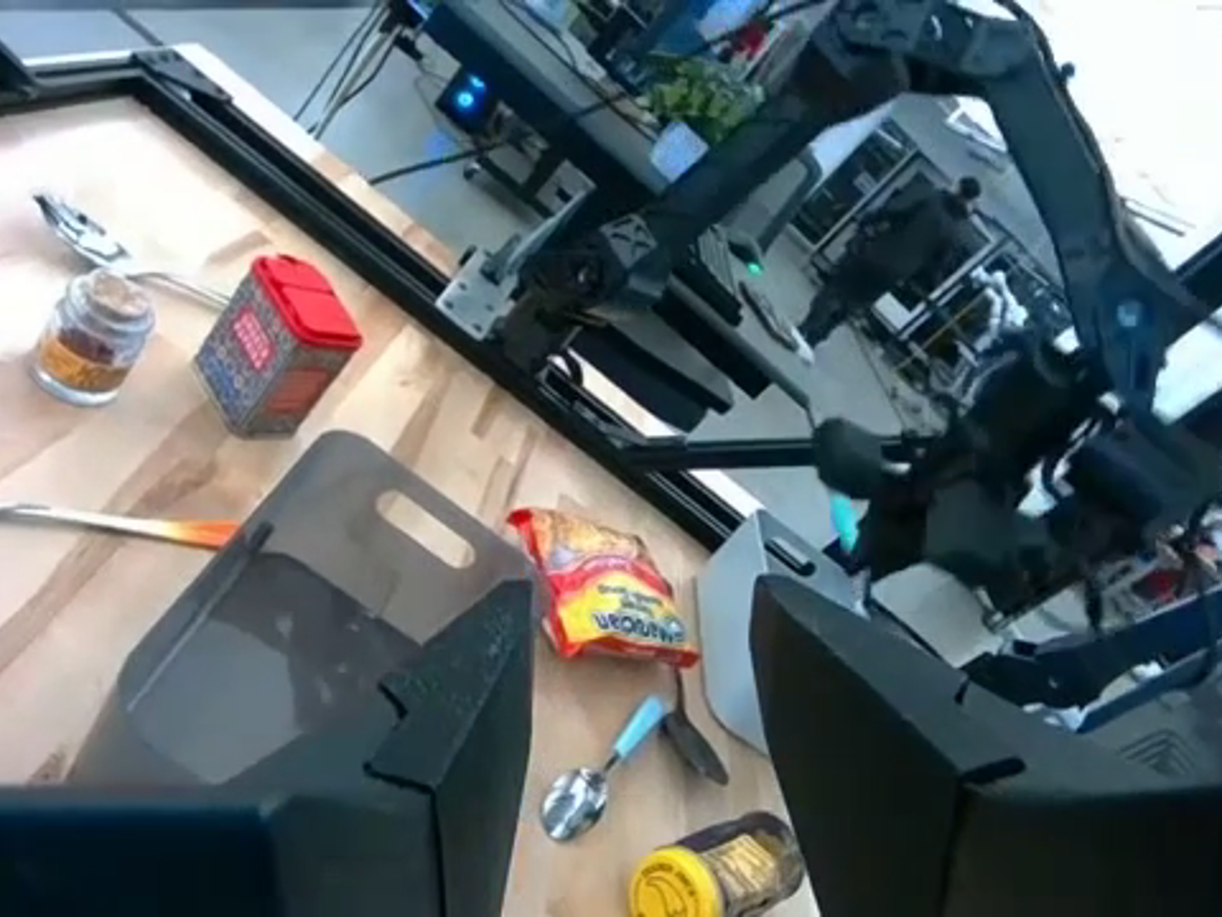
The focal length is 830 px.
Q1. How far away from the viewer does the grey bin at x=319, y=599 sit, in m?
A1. Looks like 0.420 m.

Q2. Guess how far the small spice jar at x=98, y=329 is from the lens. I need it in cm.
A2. It's 38.3 cm away.

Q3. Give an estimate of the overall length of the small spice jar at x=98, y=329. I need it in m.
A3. Approximately 0.066 m.

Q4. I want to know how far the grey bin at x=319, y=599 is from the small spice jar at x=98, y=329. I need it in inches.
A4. Best guess: 6.5 in.

